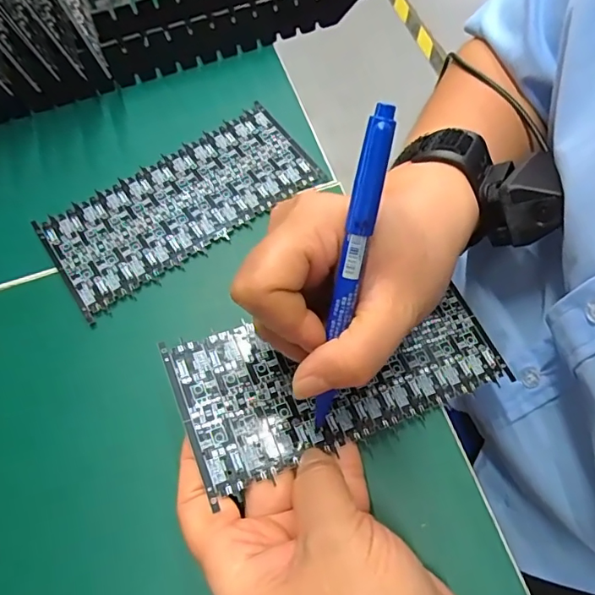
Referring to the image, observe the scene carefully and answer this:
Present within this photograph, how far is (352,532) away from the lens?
6.54 inches

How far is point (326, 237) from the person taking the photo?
0.627 feet

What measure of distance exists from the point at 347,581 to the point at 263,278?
0.105 m

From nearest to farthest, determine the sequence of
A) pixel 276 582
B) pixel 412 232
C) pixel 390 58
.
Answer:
pixel 276 582 → pixel 412 232 → pixel 390 58

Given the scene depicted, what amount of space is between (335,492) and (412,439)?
0.251ft

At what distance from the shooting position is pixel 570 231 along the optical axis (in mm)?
223

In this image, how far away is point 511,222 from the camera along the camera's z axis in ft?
0.800

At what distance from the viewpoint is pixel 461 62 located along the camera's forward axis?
0.335 m

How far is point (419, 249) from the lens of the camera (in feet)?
0.688

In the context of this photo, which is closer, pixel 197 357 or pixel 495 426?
pixel 197 357

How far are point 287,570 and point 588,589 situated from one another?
0.324m

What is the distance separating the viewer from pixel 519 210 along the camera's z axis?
9.43 inches

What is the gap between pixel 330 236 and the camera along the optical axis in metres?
0.192

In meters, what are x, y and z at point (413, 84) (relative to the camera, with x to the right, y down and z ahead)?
(0.332, -0.605, 1.404)

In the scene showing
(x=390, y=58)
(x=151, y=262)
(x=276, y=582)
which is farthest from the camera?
(x=390, y=58)

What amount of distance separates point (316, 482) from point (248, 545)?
0.035 meters

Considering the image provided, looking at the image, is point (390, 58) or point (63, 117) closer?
point (63, 117)

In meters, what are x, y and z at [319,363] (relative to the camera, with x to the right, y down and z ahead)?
(0.009, 0.027, 0.197)

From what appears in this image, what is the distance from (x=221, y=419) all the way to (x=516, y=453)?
0.648 feet

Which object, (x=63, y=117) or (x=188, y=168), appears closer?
(x=188, y=168)

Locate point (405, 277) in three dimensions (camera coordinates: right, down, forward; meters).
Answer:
(0.045, -0.008, 0.202)

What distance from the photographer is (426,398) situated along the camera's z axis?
245 mm

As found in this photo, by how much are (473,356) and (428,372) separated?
0.028 m
